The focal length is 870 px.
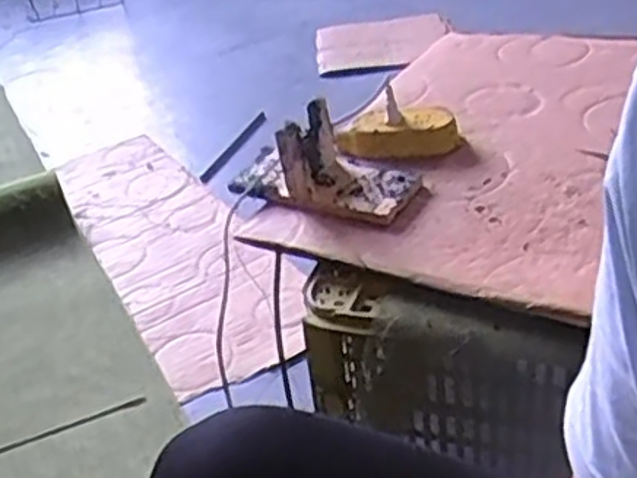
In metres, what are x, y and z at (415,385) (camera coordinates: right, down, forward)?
(0.092, 0.138, 0.811)

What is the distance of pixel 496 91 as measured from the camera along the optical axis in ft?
3.486

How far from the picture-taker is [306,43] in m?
2.182

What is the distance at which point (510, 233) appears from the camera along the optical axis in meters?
0.825

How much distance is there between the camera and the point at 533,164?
911 mm

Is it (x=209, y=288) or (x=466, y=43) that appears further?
(x=209, y=288)

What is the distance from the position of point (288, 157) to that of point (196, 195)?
29.03 inches

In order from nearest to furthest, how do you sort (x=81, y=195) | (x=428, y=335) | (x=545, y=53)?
(x=428, y=335)
(x=545, y=53)
(x=81, y=195)

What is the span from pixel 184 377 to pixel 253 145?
25.38 inches

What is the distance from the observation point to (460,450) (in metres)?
0.838

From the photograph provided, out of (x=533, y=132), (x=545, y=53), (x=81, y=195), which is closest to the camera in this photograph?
(x=533, y=132)

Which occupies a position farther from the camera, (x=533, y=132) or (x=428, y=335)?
(x=533, y=132)

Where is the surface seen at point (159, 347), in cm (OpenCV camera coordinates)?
(-22.8, 15.6, 125.1)

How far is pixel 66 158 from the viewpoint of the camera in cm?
173.8

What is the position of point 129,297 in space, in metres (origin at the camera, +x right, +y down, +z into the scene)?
(-0.296, 0.092, 1.365)

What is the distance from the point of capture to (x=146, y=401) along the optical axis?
114.9cm

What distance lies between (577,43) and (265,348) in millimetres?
588

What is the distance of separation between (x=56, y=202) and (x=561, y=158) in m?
0.914

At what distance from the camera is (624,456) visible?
35.9 centimetres

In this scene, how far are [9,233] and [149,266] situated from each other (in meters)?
0.241

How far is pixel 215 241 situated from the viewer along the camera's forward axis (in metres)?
1.445

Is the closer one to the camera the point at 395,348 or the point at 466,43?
the point at 395,348

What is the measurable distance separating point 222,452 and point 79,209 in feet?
3.899
